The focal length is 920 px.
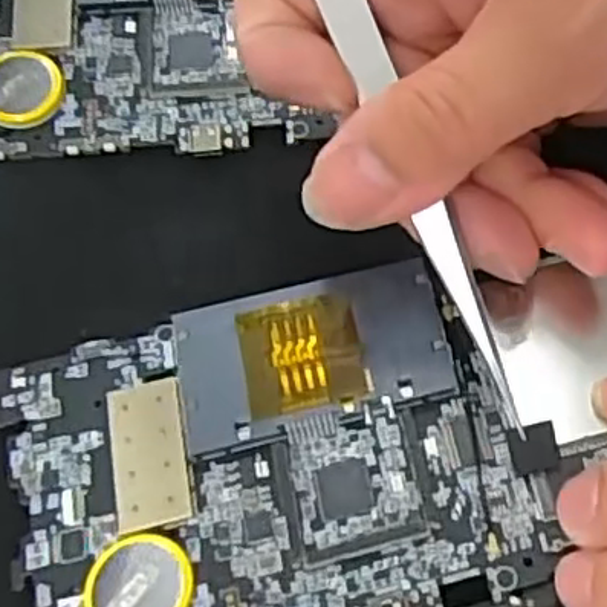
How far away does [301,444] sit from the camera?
199 millimetres

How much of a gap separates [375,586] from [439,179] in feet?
0.264

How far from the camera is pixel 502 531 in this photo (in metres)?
0.186

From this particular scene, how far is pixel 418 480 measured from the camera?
193 millimetres

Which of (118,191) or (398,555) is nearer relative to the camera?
(398,555)

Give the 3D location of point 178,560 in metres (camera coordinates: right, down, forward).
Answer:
(-0.024, 0.050, 0.193)

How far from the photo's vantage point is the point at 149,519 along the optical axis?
0.195 m

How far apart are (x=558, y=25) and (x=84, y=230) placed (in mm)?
129

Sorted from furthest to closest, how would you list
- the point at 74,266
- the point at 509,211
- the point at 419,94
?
the point at 74,266 > the point at 509,211 > the point at 419,94

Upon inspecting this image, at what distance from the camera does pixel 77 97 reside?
9.63 inches

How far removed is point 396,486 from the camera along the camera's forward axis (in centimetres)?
19.3

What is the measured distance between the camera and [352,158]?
0.175 metres

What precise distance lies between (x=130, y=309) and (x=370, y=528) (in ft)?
0.256

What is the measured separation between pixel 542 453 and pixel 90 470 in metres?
0.093

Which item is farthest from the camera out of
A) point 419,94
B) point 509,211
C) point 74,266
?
point 74,266

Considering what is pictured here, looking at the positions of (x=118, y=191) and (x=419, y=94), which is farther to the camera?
(x=118, y=191)

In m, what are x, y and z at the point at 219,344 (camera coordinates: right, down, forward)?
(-0.017, 0.008, 0.207)

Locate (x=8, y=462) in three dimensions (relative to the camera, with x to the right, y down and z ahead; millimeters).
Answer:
(-60, 32, 207)

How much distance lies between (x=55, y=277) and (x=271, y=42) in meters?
0.083

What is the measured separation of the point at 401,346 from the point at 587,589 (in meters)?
0.062

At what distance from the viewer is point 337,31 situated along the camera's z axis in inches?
7.34

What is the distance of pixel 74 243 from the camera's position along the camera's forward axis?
0.234 metres
